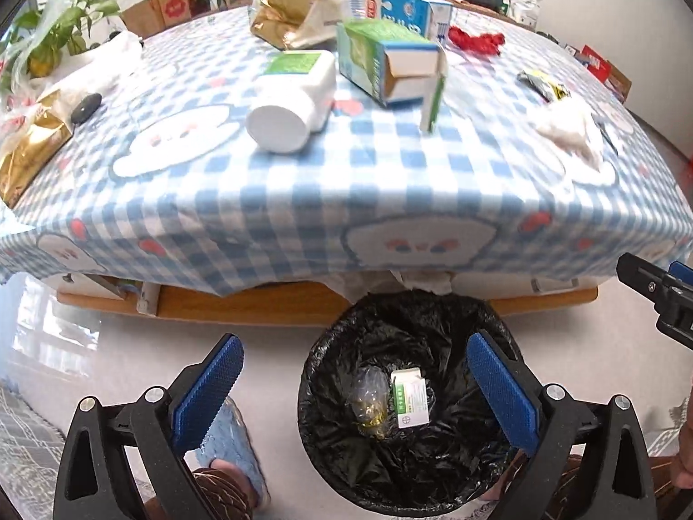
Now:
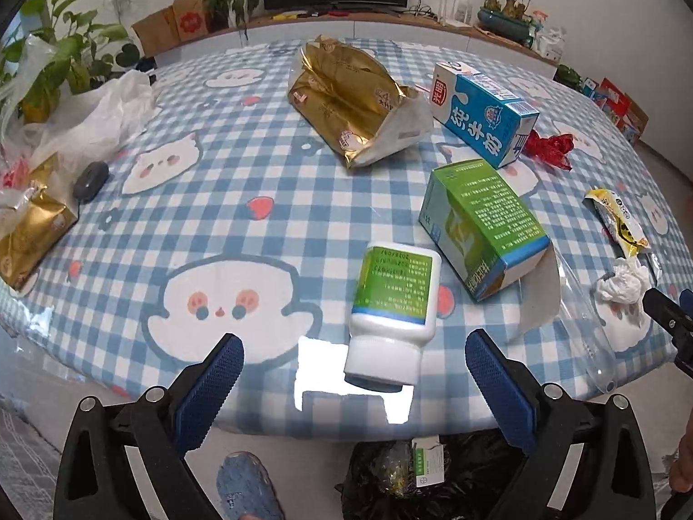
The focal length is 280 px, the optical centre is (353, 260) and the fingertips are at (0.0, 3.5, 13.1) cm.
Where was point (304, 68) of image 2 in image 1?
[262, 5]
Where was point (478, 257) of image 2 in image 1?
[371, 59]
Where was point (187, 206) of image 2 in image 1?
[162, 96]
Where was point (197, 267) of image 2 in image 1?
[161, 121]
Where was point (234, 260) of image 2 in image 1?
[190, 109]
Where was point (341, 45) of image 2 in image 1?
out of view
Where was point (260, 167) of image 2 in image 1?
[221, 65]
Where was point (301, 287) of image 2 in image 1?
[234, 112]
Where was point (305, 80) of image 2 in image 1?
[263, 14]
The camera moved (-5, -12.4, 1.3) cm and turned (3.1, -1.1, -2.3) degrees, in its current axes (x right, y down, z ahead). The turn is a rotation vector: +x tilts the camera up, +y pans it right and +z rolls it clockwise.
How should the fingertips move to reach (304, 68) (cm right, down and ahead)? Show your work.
Match in image 1: (262, 5)
Lens distortion: too large to triangulate
Depth ~ 24.1 cm
Right of the camera ~ -5.2 cm
Down from the camera ~ -20.2 cm
Offset = (right, down, depth) - fingertips = (-5.2, -20.2, 24.1) - (0.0, 3.5, 13.1) = (-5.2, -23.7, 11.0) cm
Between the fingers? no
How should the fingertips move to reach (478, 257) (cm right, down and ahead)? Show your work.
Match in image 1: (371, 59)
Lens distortion: too large to triangulate
Depth ~ 14.6 cm
Right of the camera ~ 7.0 cm
Down from the camera ~ -0.2 cm
Offset = (right, down, depth) - fingertips = (7.0, -0.2, 14.6) - (0.0, 3.5, 13.1) = (7.0, -3.7, 1.5) cm
Between the fingers? no
